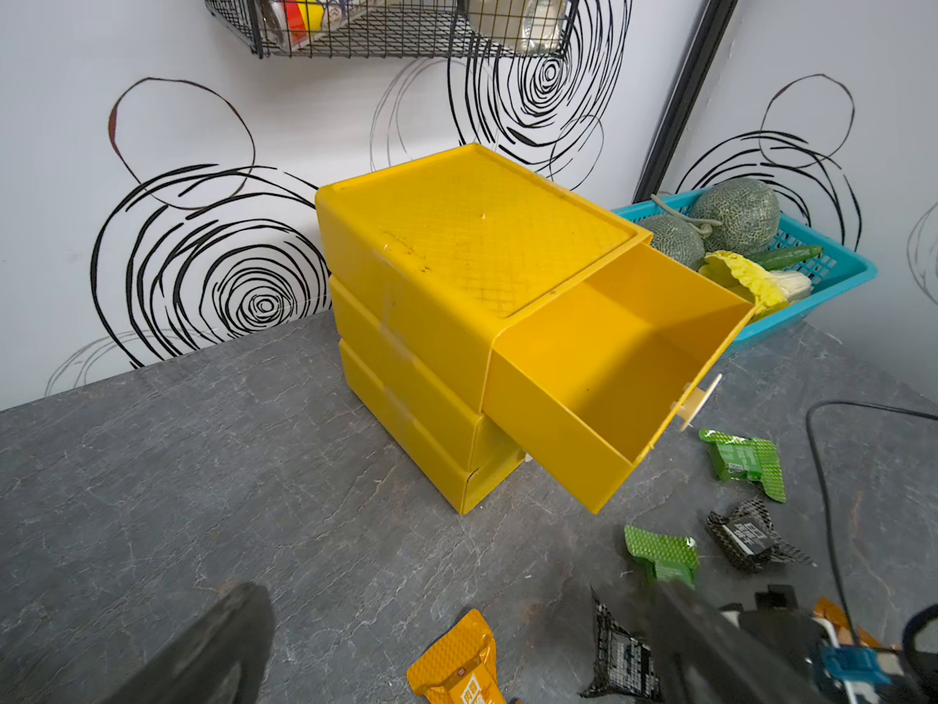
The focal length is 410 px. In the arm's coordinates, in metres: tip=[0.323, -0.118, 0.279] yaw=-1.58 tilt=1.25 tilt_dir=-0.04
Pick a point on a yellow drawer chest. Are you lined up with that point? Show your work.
Yellow drawer chest: pixel (446, 221)
Spot straight below the gripper: below the picture
Offset right in the picture ≈ -0.003 m
Offset up in the picture ≈ 0.266 m
Picture right, in the arm's axes = (cos(yaw), sin(yaw)) = (cos(-1.58), sin(-1.58)) = (-0.009, -1.000)
Picture up, in the arm's axes = (-sin(yaw), cos(yaw)) = (1.000, -0.009)
Move = offset right × picture right + offset up × picture up = -0.003 × (-0.009, -1.000) + 0.266 × (1.000, -0.009) = (0.266, 0.001) m
New position = tip + move = (0.323, -0.118) + (0.266, 0.001) = (0.589, -0.117) m
Distance to move = √(0.266² + 0.001²) = 0.266 m
Lined up (within 0.02 m)? 0.266 ≥ 0.02, so no
